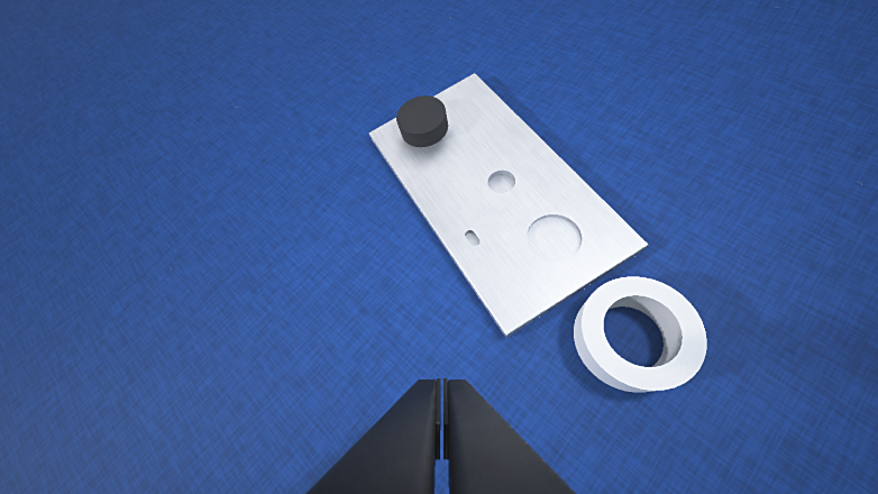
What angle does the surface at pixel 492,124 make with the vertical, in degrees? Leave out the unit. 90
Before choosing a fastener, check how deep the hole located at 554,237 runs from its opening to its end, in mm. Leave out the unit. 3
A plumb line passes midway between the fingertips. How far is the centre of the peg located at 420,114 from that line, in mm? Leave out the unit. 173
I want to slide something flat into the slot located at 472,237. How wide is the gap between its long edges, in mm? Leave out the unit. 6
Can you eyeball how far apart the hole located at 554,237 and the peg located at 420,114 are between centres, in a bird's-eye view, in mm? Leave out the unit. 116
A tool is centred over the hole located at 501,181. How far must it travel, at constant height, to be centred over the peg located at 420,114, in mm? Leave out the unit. 69
